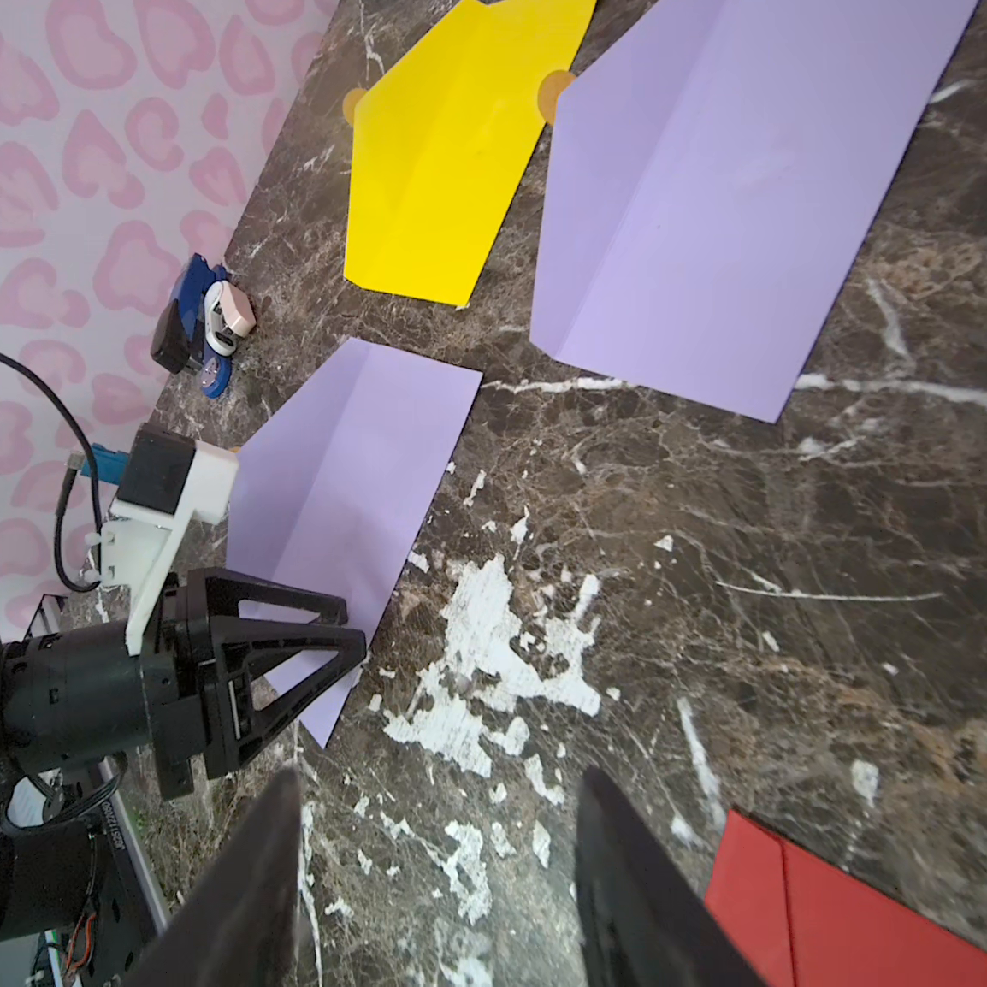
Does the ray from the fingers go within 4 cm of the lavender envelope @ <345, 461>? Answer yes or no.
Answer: No
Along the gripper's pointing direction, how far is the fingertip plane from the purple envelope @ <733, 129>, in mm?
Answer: About 254 mm
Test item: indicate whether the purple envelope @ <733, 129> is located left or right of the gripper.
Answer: Right
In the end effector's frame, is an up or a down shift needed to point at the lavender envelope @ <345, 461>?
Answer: Down
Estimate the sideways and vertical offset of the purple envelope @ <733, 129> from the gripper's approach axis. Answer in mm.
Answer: Right by 141 mm and up by 103 mm
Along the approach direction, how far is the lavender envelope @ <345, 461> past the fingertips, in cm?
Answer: About 28.7 cm
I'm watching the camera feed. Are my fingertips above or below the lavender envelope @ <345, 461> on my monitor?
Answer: Below
